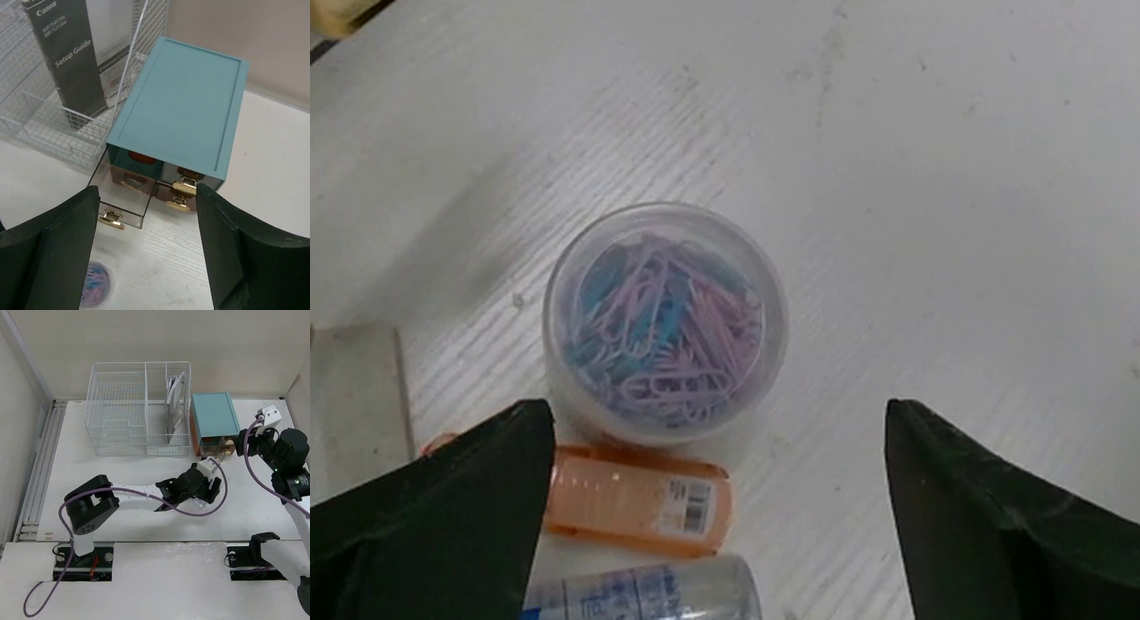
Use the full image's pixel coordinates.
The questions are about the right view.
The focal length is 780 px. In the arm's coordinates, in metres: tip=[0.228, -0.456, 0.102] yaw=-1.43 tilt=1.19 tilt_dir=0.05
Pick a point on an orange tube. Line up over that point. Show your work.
Orange tube: at (634, 499)
Spot straight below the gripper: (682, 444)
Offset right in the picture ≈ -0.006 m
Offset up in the picture ≈ -0.010 m
Picture right, in the arm's axes = (cos(yaw), sin(yaw)) = (cos(-1.43), sin(-1.43)) = (0.140, -0.990)
Picture up, in the arm's axes = (-sin(yaw), cos(yaw)) = (0.990, 0.140)
Move = offset right · picture right + offset up · picture up = -0.006 · (0.140, -0.990) + (-0.010) · (0.990, 0.140) = (-0.011, 0.005) m
New position = tip + move = (0.228, -0.456) + (-0.011, 0.005) = (0.217, -0.451) m
Length of the move = √((-0.011)² + 0.005²) = 0.012 m
Lined up before the move (within 0.02 m)? 0.012 < 0.02, so yes
